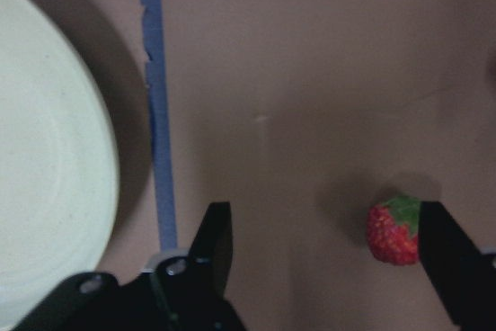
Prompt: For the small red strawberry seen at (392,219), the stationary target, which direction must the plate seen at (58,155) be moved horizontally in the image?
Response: Right.

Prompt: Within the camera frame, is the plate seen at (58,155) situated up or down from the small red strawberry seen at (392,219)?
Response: Up.

